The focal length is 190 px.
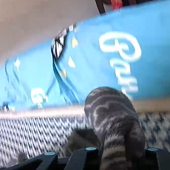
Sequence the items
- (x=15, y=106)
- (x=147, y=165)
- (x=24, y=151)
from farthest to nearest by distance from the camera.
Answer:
(x=15, y=106) → (x=24, y=151) → (x=147, y=165)

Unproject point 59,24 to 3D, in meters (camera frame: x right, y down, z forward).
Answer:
(-0.244, -0.552, 1.672)

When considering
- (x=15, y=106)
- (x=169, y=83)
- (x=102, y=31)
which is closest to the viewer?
(x=169, y=83)

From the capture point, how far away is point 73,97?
1.456ft

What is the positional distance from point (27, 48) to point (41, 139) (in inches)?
49.18

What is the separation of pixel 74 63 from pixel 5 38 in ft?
4.013

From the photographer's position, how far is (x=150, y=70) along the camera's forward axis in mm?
317

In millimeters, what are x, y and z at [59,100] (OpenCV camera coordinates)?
(-65, 38, 481)

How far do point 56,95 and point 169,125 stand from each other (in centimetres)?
30.3

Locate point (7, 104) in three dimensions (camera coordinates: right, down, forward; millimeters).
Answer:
(-293, 67, 663)

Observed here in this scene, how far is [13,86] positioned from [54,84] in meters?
0.216

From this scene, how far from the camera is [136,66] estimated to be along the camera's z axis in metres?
0.330

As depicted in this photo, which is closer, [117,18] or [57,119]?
[117,18]

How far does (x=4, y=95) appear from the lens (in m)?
0.674

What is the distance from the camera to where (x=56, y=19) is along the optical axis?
165.8 centimetres

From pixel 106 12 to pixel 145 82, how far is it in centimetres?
161.7

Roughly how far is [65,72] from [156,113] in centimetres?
23.0

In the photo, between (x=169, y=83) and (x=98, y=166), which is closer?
(x=98, y=166)

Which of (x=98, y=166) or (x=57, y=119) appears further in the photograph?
(x=57, y=119)

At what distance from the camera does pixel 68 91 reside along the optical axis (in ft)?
1.466

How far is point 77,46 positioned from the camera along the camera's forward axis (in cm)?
40.1

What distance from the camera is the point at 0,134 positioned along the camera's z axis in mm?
556

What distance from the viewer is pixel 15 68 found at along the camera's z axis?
581 mm
